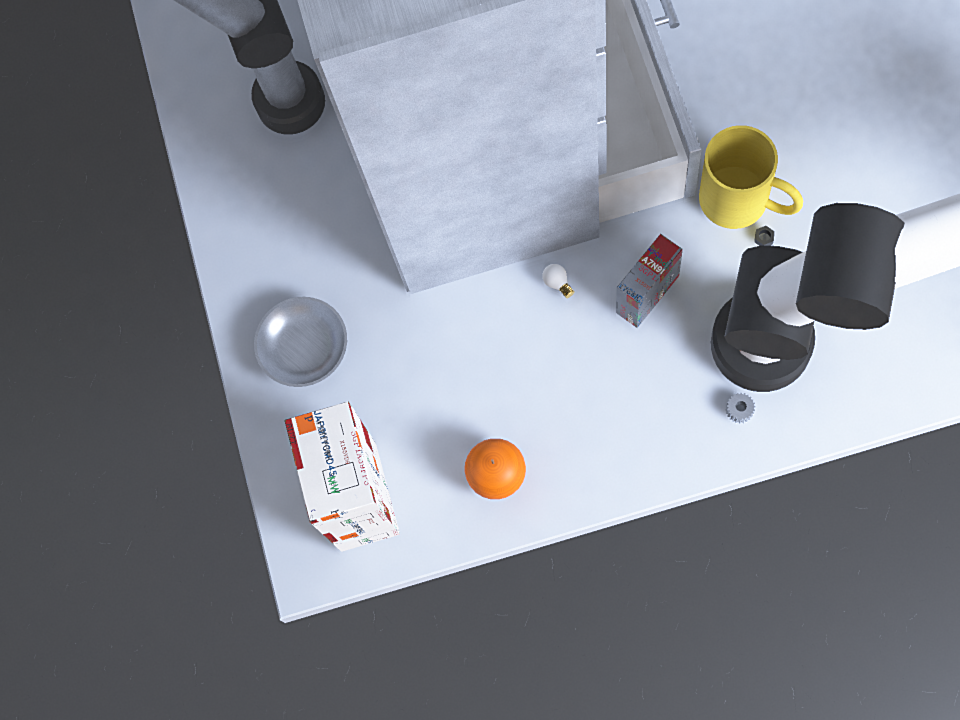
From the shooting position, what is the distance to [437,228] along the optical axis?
1.442 metres

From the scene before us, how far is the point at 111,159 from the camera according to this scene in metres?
2.563

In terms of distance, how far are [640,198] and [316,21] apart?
54.4cm

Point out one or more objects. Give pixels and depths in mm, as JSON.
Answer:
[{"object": "nut", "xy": [766, 231], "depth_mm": 1570}, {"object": "mug", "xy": [742, 169], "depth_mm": 1594}]

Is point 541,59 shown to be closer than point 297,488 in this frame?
Yes

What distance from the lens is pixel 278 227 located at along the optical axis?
162.4cm

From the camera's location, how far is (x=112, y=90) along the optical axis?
2.601 m

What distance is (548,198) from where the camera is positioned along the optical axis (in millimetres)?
1450

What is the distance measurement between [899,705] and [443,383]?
3.412ft

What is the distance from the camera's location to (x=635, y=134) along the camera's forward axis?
1608 millimetres

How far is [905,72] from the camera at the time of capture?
1.614m

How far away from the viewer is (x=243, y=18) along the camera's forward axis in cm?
144.0

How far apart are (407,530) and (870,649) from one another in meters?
1.002

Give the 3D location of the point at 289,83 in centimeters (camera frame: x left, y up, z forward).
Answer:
(20.2, 29.3, 158.1)

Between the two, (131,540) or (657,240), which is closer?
(657,240)

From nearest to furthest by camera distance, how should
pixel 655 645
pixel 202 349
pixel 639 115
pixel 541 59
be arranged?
pixel 541 59 < pixel 639 115 < pixel 655 645 < pixel 202 349

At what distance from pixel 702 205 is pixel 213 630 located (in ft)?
3.754

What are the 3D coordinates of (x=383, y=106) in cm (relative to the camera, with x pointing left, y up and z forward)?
(7.6, 20.0, 118.1)
